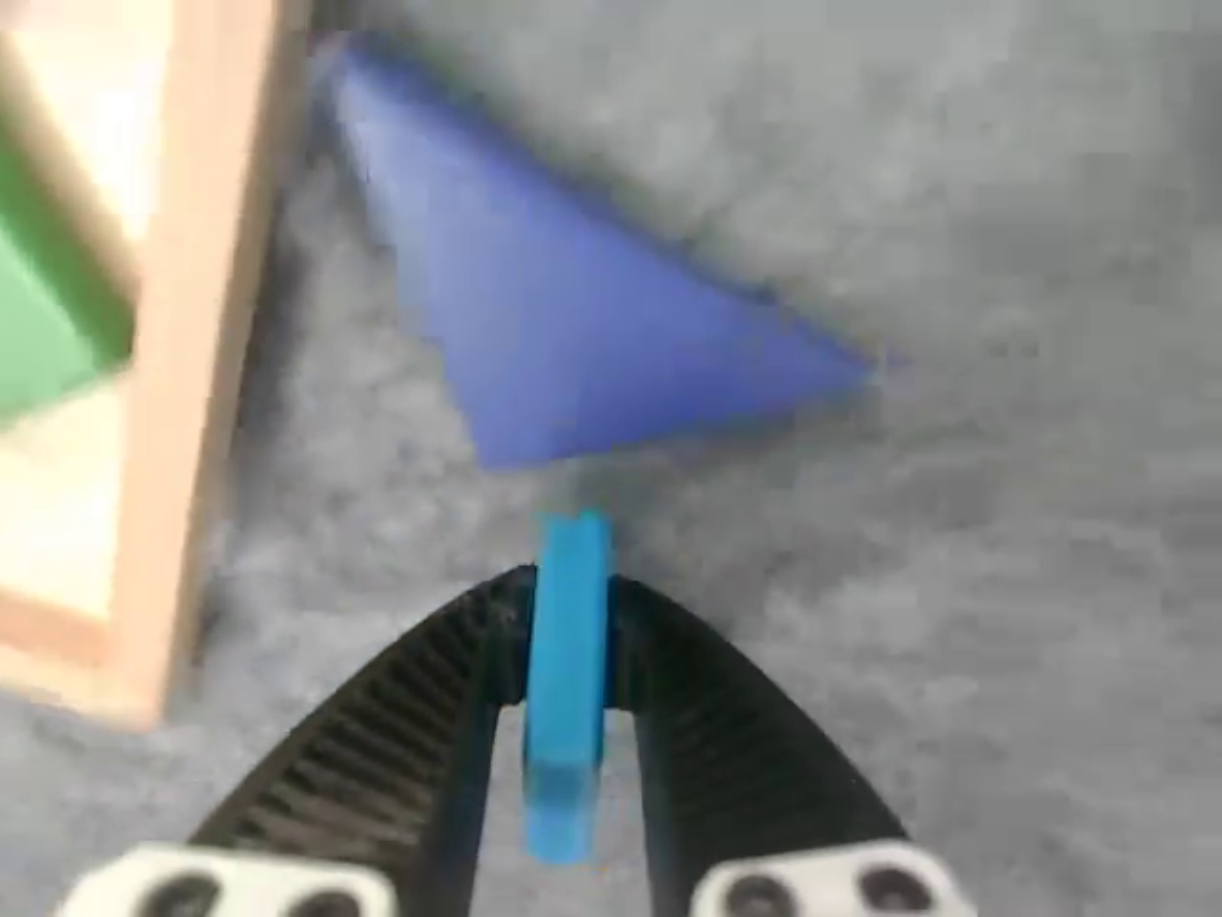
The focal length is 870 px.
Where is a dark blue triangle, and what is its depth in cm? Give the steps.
Location: (573, 342)
Edge pixels: (462, 412), (602, 200)
Size in the image = √((602 - 462)² + (412 - 200)²) = 254 px
Actual size ≈ 3.2 cm
Depth = focal length × actual size / size in the image = 870 × 3.2 / 254 = 11.0 cm
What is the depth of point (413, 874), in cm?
7.6
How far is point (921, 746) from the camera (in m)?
0.141
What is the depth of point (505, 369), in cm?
11.0
